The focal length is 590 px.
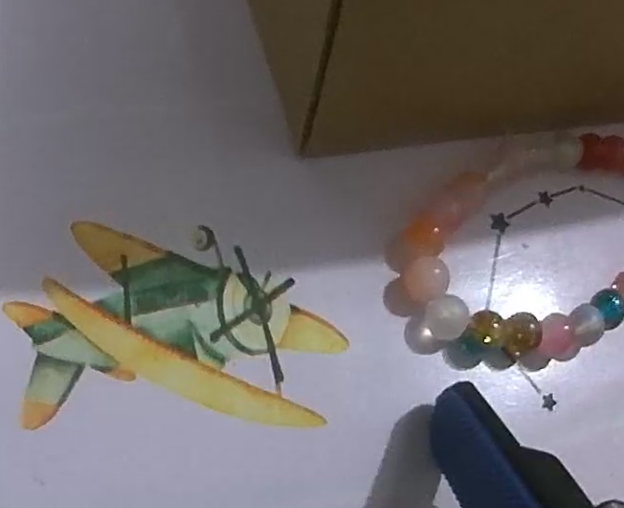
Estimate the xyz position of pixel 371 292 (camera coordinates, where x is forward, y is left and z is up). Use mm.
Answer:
(137, -14, -9)

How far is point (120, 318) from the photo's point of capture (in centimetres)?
12.3

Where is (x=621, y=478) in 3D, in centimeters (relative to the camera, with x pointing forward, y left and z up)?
(12.9, -8.3, -5.7)

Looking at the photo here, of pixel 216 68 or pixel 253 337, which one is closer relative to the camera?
pixel 253 337

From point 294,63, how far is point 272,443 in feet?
0.279

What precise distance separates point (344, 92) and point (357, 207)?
0.031 m

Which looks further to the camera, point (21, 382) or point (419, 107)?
point (419, 107)

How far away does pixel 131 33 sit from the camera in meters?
0.157

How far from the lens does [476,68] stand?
0.127 metres

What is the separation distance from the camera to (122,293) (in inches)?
4.95

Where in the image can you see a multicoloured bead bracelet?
[554, 248]

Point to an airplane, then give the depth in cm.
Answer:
(174, 325), 12.5 cm

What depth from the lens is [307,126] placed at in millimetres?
135

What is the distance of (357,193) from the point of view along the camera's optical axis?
0.147 metres

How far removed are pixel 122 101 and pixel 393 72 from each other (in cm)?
7.2

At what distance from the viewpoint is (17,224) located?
0.418 feet

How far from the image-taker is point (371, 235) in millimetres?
143

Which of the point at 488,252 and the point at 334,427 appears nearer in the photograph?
the point at 334,427
